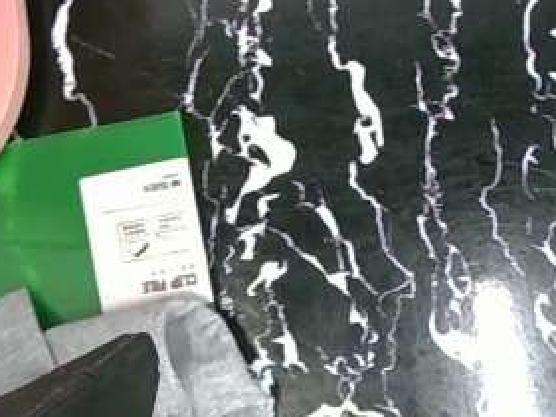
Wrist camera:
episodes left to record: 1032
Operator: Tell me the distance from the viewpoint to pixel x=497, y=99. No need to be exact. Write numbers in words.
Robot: Three hundred eighty-nine millimetres.
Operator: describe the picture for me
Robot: A green file with a white label lies on a shiny black marbled surface, with grey cloth below it, part of a pink object at the top left and a dark gripper part at the bottom left.
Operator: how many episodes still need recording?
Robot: There are 1032 episodes left to record.
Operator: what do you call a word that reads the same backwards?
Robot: It's called a palindrome.
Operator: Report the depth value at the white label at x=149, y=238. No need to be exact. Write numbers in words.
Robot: Three hundred seventy-six millimetres.
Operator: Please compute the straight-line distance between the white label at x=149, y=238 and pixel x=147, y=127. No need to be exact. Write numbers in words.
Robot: Fifty-three millimetres.
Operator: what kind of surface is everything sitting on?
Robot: A glossy black surface with white marble-style veining.
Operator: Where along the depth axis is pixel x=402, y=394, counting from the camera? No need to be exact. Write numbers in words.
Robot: Three hundred seventy-five millimetres.
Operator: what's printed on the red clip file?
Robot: The clip file is green, not red.
